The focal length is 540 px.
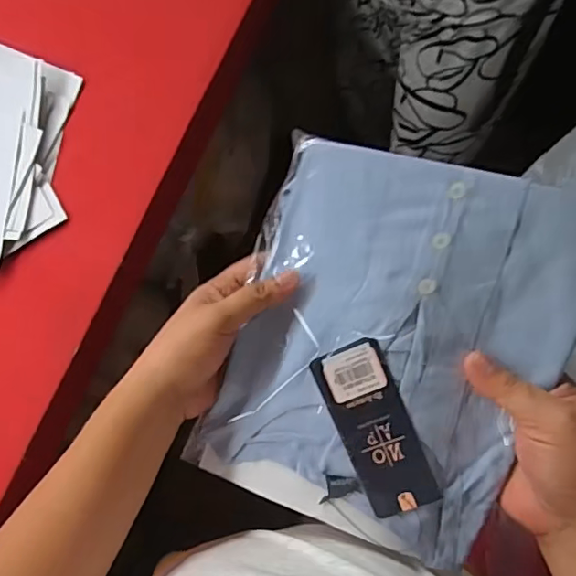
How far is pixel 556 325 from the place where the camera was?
1.279ft

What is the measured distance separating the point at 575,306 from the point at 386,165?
0.149 metres

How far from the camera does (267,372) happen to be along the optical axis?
0.407 meters

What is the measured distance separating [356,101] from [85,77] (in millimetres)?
588

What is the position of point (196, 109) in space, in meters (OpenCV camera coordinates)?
(-0.124, -0.212, 0.724)

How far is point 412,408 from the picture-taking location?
0.383 m

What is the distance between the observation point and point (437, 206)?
0.400 m

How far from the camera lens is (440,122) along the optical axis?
3.131 ft

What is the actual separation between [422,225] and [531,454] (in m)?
0.162

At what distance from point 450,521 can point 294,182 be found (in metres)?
0.266

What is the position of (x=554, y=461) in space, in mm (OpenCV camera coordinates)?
(158, 110, 355)

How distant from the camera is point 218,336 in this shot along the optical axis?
0.379m

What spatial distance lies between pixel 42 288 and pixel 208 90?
320mm

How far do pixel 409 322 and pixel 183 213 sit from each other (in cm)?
76.1

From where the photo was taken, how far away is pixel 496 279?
0.396 m

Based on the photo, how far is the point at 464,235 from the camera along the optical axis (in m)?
0.397

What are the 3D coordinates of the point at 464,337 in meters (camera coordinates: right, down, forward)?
(0.111, 0.039, 0.393)

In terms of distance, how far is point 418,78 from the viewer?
91.7 centimetres

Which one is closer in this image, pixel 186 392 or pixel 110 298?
pixel 186 392
